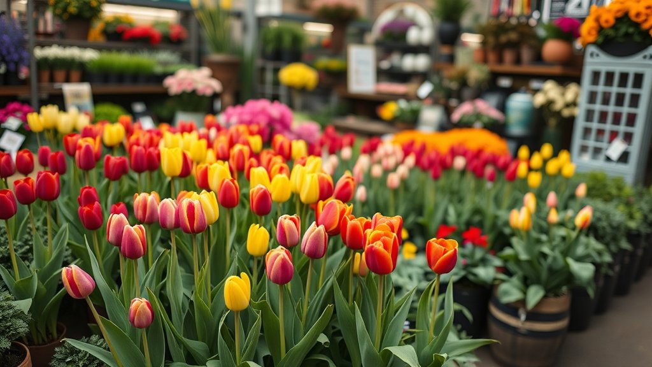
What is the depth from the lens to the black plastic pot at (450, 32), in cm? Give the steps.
Opposite edges: (449, 21), (449, 45)
Actual size across the view ~ 22.8 cm
Size in pixels = 45 - 21 = 24 px
Focal length ~ 530 px
Distance from the camera = focal length * actual size / size in pixels = 530 * 22.8 / 24 = 503.5 cm
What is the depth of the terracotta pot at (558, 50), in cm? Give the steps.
Opposite edges: (541, 51), (573, 51)
Actual size across the view ~ 25.0 cm
Size in pixels = 573 - 541 = 32 px
Distance from the camera = focal length * actual size / size in pixels = 530 * 25.0 / 32 = 414.1 cm
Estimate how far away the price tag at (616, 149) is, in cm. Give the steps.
Opposite edges: (623, 139), (608, 159)
Actual size across the view ~ 15.7 cm
Size in pixels = sqrt((623 - 608)**2 + (159 - 139)**2) = 25 px
Distance from the camera = focal length * actual size / size in pixels = 530 * 15.7 / 25 = 332.8 cm
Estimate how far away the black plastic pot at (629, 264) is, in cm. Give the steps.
Opposite edges: (640, 233), (621, 295)
Actual size across the view ~ 37.8 cm
Size in pixels = sqrt((640 - 621)**2 + (295 - 233)**2) = 65 px
Distance from the camera = focal length * actual size / size in pixels = 530 * 37.8 / 65 = 308.2 cm
